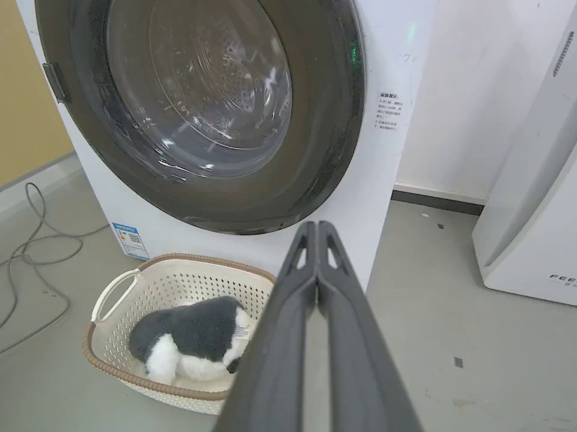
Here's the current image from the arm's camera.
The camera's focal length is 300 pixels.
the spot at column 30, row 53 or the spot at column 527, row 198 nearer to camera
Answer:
The spot at column 527, row 198 is closer to the camera.
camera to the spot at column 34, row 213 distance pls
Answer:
Somewhere near 986 millimetres.
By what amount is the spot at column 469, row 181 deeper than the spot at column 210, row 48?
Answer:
Close to 436 millimetres.
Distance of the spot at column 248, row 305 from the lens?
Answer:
Depth: 634 millimetres.
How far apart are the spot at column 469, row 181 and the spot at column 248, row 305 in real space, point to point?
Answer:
Estimated: 755 millimetres.
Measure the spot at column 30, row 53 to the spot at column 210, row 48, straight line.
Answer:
Looks like 893 millimetres.
